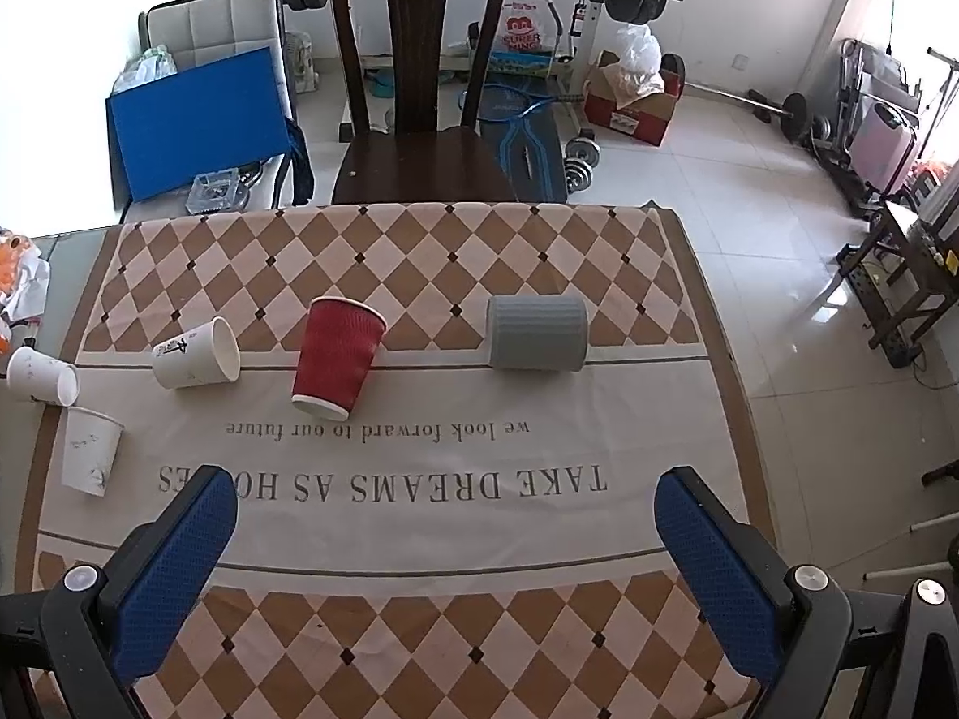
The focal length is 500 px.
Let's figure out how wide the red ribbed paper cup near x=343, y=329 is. 2.8 in
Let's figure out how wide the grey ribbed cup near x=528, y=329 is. 4.1 in
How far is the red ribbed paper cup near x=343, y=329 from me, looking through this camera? 19.3 in
